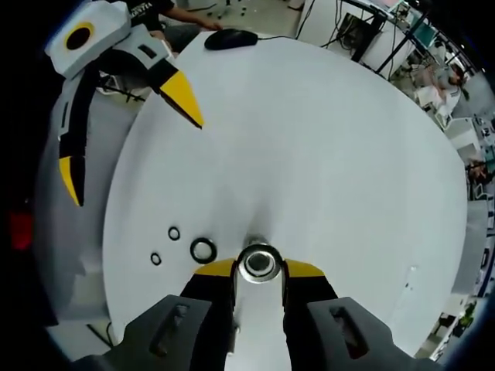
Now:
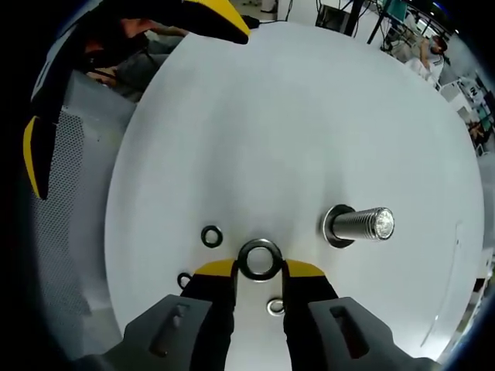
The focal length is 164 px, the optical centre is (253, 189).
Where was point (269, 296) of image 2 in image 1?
hidden
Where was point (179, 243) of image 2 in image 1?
[156, 232]
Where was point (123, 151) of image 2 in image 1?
[124, 156]
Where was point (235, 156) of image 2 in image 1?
[198, 181]
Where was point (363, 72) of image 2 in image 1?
[344, 106]
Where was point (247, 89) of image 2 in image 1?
[220, 121]
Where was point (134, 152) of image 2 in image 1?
[132, 160]
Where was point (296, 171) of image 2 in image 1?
[237, 200]
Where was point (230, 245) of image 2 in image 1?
[186, 240]
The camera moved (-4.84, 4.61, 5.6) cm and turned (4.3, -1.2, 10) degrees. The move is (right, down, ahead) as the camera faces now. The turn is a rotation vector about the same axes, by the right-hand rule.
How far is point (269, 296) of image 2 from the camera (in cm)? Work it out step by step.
Same point in image 1: hidden, so can't triangulate
Estimated depth ≈ 11.7 cm
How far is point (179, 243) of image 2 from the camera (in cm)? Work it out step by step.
Same point in image 1: (156, 232)
Lens distortion: too large to triangulate
Estimated depth ≈ 12.9 cm
